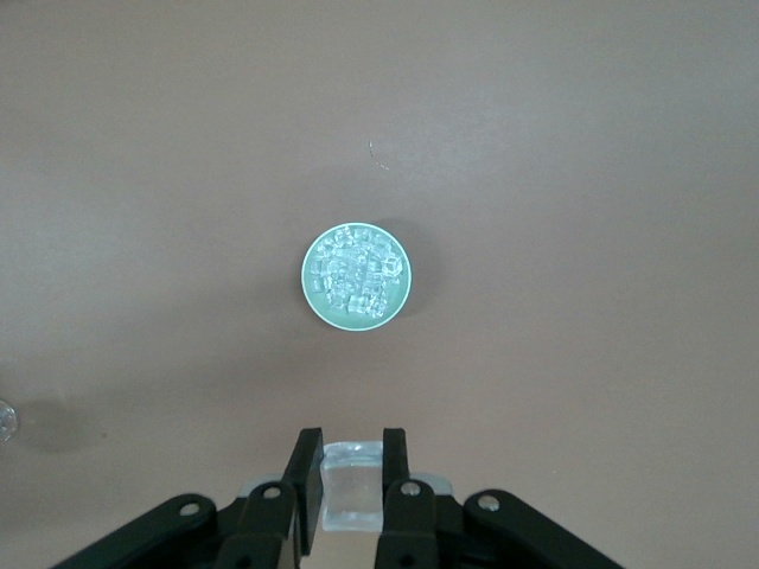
Measured across, the green bowl @ (340, 319) comes to 134 millimeters.
The range from the camera to the green bowl @ (340, 319) is 582 millimeters.
